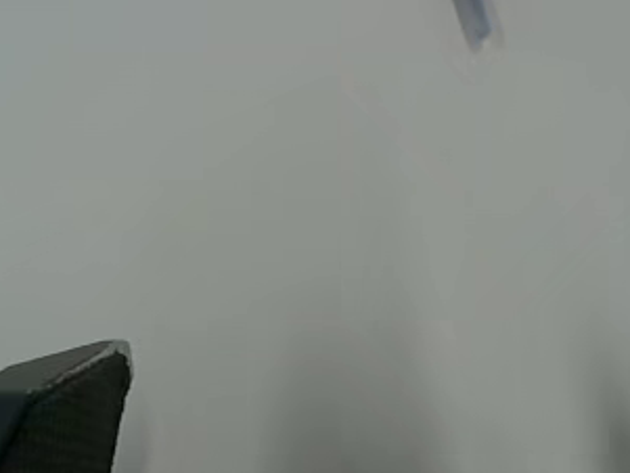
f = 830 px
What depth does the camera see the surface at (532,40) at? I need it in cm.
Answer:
That's 16.0 cm.
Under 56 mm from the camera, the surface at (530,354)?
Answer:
no
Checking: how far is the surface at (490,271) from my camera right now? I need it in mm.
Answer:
Depth: 130 mm.
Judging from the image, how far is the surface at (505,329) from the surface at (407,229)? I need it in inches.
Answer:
Somewhere around 0.9 in.
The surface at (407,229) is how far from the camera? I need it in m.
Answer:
Depth: 0.136 m.
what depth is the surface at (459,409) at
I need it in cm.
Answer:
Around 11.8 cm.
